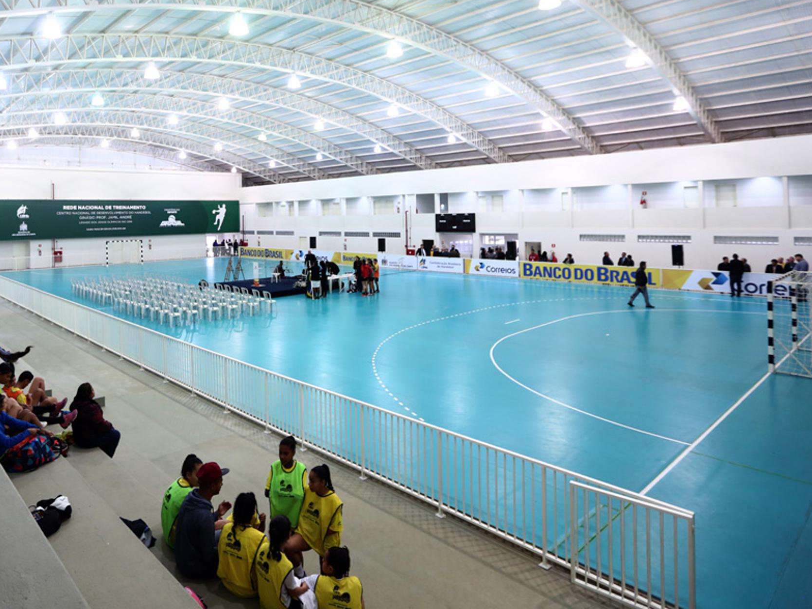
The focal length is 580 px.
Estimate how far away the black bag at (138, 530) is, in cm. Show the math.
Edges: (121, 516), (150, 548)
True size: about 39.7 cm
Size in pixels = sqrt((150 - 121)^2 + (548 - 516)^2) = 43 px
Depth = focal length * true size / size in pixels = 580 * 39.7 / 43 = 535.5 cm
